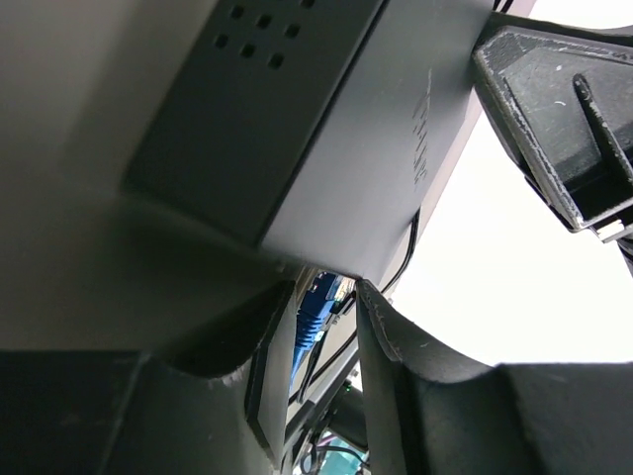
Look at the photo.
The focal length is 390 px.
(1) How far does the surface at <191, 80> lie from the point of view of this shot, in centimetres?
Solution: 6.1 centimetres or so.
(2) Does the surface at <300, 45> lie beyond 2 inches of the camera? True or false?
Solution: true
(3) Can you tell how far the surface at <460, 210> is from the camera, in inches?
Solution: It's about 26.9 inches away.
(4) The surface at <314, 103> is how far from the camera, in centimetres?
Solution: Maybe 6.2 centimetres.
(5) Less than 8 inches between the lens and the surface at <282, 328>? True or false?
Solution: true
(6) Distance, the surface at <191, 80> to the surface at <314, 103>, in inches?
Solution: Close to 0.8 inches.
